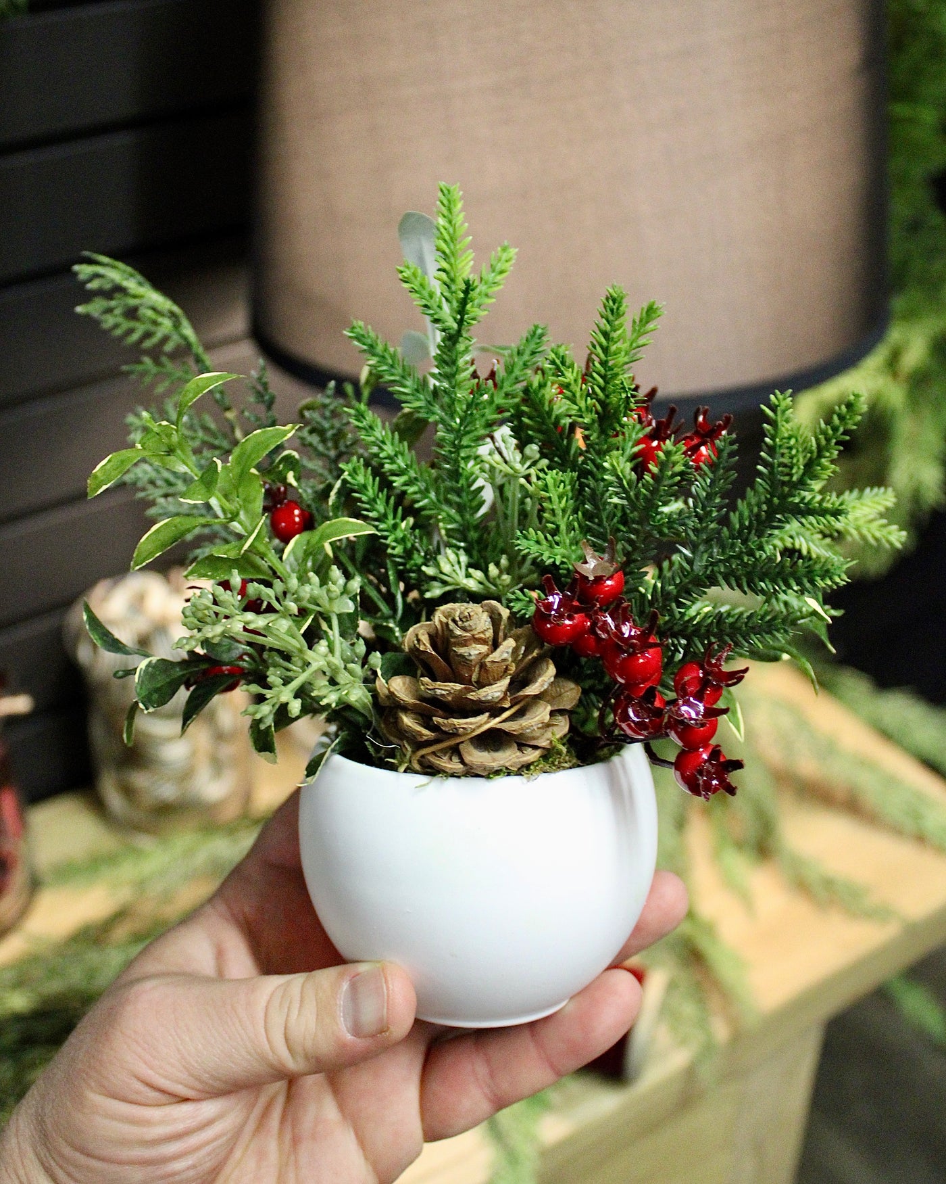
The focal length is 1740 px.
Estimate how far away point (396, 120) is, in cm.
53.7
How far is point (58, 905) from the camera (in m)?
0.682
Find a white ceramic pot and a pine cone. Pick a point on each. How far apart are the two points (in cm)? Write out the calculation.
White ceramic pot: pixel (480, 880), depth ≈ 39.1 cm
Pine cone: pixel (474, 695), depth ≈ 38.5 cm
Gap across the image ≈ 4.2 cm
Depth gap = 39.1 - 38.5 = 0.6 cm
Distance = √(gap across the image² + depth gap²) = √(4.2² + 0.6²) = 4.2 cm
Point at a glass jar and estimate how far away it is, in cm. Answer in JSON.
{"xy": [157, 744], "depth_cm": 68.2}
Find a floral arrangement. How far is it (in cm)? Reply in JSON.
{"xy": [473, 535], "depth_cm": 41.3}
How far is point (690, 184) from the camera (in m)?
0.538
